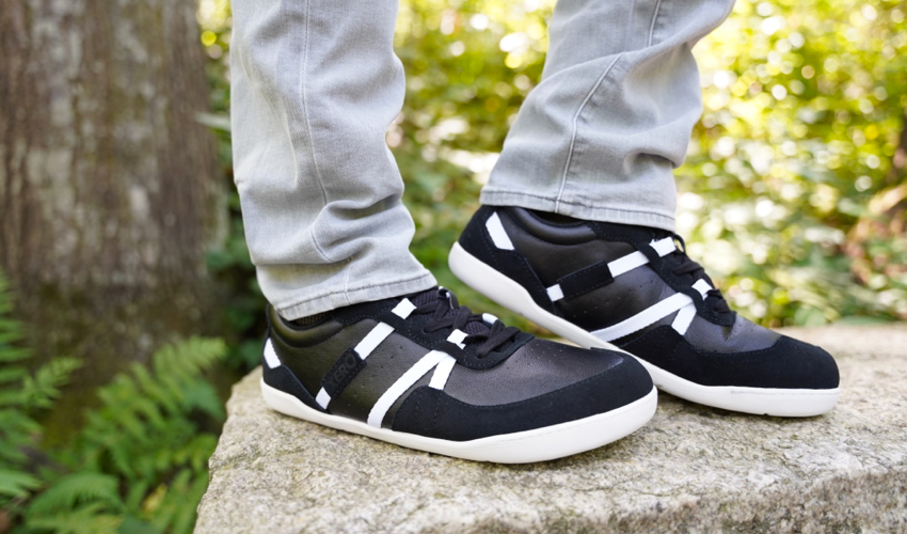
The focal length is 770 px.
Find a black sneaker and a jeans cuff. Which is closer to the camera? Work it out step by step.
Black sneaker: pixel (450, 381), depth: about 53.5 cm
Jeans cuff: pixel (577, 208), depth: about 60.7 cm
Compare the depths: 53.5 < 60.7
Answer: black sneaker
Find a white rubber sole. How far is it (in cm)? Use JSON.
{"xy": [492, 444], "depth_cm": 51.0}
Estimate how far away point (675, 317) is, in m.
0.584
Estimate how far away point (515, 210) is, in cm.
63.3
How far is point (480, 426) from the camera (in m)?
0.515
